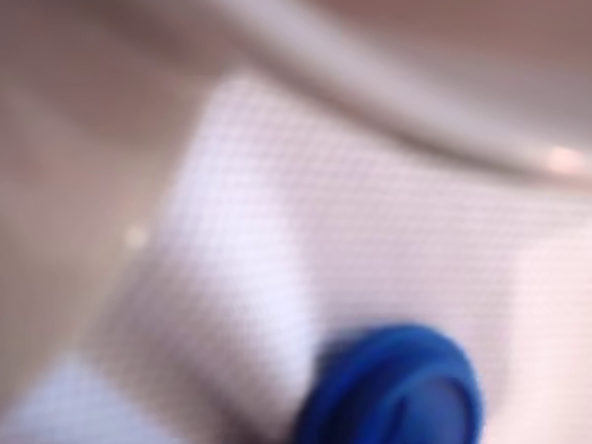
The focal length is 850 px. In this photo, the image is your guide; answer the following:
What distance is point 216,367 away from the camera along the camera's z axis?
0.112m

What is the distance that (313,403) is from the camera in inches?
4.81

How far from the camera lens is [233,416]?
116 mm

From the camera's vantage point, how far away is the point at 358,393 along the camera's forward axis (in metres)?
0.121

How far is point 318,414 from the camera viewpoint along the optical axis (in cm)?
12.2

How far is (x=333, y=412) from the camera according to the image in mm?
122

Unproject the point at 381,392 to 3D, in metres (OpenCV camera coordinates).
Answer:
(0.012, 0.024, 0.120)

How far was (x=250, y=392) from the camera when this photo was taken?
4.55 inches

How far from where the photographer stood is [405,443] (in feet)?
0.406

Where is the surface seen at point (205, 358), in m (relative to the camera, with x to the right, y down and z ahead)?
(-0.012, 0.018, 0.111)

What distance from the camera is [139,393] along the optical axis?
0.357 feet
